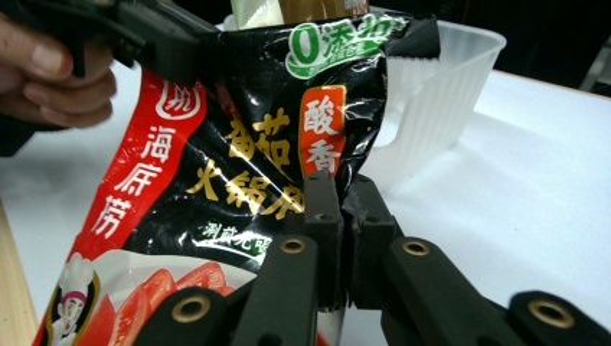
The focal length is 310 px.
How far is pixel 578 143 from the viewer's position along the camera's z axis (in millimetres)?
277

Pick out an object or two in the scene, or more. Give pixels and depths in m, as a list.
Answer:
- pouch [247,144]: 0.157 m

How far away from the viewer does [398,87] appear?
323 mm

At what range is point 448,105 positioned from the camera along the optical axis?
224mm

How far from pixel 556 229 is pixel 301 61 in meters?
0.209

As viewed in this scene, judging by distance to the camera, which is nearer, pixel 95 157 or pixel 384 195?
pixel 384 195

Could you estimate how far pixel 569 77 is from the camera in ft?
4.288

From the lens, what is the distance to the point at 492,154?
0.273 metres

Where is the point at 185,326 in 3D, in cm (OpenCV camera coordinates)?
(-2.0, 2.5, 5.1)

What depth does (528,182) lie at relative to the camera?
24.5cm

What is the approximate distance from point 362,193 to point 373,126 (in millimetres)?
35

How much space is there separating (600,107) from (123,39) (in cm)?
42.7

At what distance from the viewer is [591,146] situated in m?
0.274

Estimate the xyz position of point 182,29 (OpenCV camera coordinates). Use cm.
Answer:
(-5.6, -6.5, 14.2)

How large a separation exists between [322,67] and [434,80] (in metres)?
0.100

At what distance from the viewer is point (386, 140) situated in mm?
296

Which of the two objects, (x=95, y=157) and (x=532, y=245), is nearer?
(x=532, y=245)
